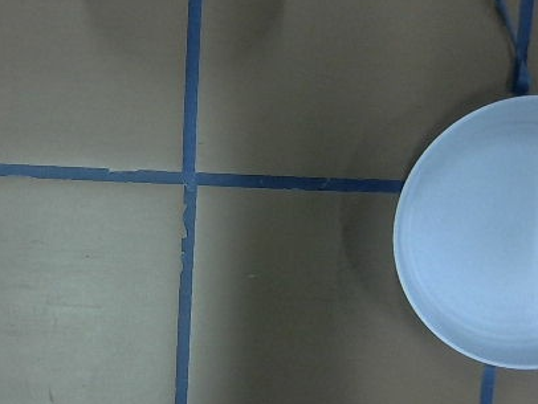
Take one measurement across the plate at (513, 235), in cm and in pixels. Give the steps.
Physical size ≈ 19.6 cm
Opposite edges: (502, 101), (502, 367)
Size in the image = 367 − 101 = 266 px
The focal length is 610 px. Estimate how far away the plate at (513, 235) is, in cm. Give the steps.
Depth = focal length × physical size / size in the image = 610 × 19.6 / 266 = 44.9 cm
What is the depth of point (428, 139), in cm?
46.5
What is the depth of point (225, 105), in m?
0.468
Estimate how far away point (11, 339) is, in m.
0.494
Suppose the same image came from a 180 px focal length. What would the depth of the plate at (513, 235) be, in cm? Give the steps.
Depth = focal length × physical size / size in the image = 180 × 19.6 / 266 = 13.3 cm
